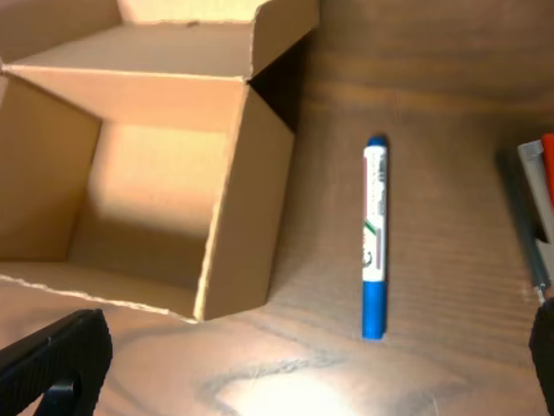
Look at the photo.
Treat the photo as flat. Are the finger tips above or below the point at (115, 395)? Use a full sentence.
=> The finger tips appear above the point at (115, 395) in the photo.
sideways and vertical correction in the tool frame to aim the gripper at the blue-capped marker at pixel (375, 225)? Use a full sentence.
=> To center the blue-capped marker at pixel (375, 225) on the tool axis, the gripper moves 4.5 cm right and 7.0 cm down.
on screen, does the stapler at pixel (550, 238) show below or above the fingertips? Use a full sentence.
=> In the picture, the stapler at pixel (550, 238) is above the fingertips.
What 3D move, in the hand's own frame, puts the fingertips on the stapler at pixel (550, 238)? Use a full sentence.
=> The fingertips will meet the stapler at pixel (550, 238) after a gripper-frame move of 14.9 cm right, 6.2 cm down and 14.7 cm forward.
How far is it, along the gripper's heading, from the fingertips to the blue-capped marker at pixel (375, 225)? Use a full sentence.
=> The axial distance from the jaws to the blue-capped marker at pixel (375, 225) is 17.6 cm.
